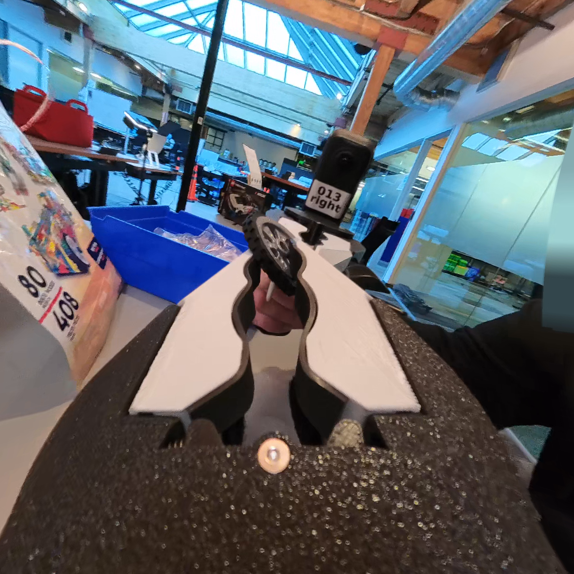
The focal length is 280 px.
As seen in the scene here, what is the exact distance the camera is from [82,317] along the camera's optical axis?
26.3 centimetres

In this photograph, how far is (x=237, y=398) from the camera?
0.234ft

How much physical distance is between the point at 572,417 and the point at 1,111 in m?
0.689

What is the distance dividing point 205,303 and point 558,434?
408 mm

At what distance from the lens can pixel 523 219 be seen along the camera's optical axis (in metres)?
2.978

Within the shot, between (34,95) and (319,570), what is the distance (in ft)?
9.122

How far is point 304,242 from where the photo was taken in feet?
0.724

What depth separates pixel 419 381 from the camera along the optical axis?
0.232ft

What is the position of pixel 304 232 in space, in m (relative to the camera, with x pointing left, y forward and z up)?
(-0.014, 0.219, 0.044)

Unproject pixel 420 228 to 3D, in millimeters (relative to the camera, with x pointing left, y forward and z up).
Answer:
(-1998, 4223, 908)

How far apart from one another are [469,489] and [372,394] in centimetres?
2.2

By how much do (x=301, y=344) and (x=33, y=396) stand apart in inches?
10.89

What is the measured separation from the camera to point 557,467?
0.301 meters

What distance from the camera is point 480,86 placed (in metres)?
3.264

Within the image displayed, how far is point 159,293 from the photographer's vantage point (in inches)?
17.20

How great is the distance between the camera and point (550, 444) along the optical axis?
1.046 feet

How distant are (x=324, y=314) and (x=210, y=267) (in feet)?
1.088

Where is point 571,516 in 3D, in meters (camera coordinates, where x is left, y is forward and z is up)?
(-0.259, 0.273, -0.208)
